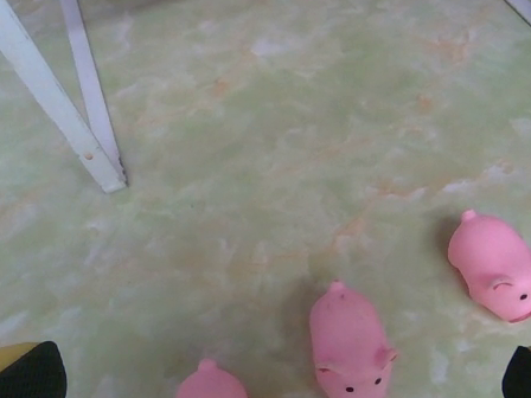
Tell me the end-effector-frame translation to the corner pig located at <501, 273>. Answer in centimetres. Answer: 8.9 centimetres to the right, 5.0 centimetres down, 8.4 centimetres forward
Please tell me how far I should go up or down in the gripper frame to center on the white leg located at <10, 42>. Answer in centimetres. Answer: 3.9 centimetres up
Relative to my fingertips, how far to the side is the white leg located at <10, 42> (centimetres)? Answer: 9.8 centimetres to the left
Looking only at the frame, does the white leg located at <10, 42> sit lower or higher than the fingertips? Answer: higher
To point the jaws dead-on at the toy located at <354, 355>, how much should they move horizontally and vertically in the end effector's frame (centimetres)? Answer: 2.7 centimetres to the right, 6.9 centimetres down
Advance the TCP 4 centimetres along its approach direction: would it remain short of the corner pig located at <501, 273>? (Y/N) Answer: Y
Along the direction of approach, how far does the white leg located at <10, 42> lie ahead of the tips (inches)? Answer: 3.8 inches
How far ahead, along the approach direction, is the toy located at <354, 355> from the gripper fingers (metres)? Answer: 0.057 metres
